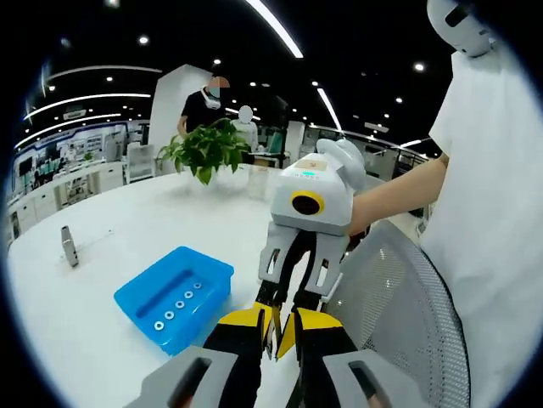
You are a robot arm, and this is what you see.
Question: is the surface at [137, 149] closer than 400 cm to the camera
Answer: yes

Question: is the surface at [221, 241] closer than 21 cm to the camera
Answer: no

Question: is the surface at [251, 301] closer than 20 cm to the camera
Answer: no

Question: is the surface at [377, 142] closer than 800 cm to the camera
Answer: yes

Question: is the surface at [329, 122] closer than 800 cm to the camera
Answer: yes

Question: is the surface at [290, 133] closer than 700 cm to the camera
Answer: yes

